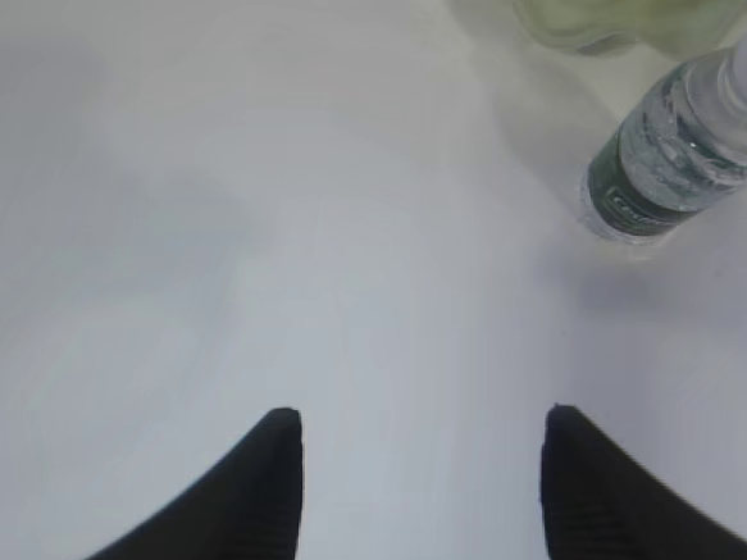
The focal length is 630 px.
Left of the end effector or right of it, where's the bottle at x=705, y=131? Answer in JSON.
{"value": "right"}

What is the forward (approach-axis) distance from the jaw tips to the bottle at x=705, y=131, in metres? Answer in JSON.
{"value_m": 0.156}

